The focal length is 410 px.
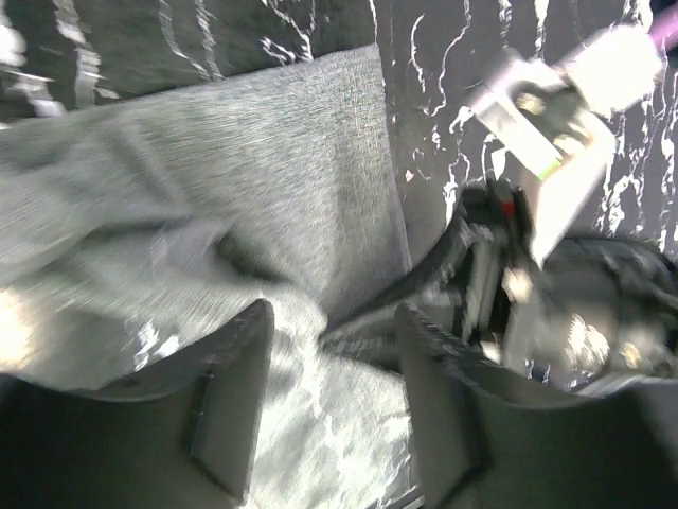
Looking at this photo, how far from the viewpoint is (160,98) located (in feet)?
0.58

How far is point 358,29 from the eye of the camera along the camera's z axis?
214 millimetres

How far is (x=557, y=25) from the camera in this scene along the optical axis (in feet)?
0.94

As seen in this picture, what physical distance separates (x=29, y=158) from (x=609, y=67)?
20.6 centimetres

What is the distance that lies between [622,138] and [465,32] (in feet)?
0.69

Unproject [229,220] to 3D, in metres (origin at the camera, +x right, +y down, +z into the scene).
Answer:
(-0.055, -0.019, 0.205)

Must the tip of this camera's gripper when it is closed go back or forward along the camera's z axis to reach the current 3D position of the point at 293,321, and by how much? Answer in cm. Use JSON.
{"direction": "forward", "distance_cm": 7.7}

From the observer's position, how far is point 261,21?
0.620 ft

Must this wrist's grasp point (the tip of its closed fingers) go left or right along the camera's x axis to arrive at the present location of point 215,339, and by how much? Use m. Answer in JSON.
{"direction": "left", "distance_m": 0.029}

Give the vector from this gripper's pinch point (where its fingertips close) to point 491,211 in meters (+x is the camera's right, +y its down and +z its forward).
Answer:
(0.066, -0.039, 0.025)

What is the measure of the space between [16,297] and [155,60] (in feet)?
0.37

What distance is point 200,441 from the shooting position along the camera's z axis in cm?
7.9

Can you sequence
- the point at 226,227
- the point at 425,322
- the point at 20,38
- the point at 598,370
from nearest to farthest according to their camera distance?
1. the point at 425,322
2. the point at 20,38
3. the point at 598,370
4. the point at 226,227

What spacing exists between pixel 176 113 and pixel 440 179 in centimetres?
16.3

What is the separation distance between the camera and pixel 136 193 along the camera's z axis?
0.585ft

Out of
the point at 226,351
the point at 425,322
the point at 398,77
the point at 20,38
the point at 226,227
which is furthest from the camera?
the point at 398,77

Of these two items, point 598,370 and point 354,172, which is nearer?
point 598,370

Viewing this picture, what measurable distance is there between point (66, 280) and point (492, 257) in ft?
0.58

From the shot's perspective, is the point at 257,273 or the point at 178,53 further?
the point at 257,273

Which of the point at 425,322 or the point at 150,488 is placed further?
the point at 425,322

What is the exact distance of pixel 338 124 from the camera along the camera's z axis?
0.22m

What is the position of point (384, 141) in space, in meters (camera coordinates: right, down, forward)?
(0.025, -0.068, 0.239)

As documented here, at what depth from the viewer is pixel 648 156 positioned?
15.40 inches

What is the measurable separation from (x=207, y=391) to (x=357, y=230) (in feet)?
0.57

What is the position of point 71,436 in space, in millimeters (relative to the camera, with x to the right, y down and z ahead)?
(-30, 20, 46)

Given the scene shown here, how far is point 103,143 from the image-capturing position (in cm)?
17.0

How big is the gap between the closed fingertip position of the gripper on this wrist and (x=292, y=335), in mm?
86
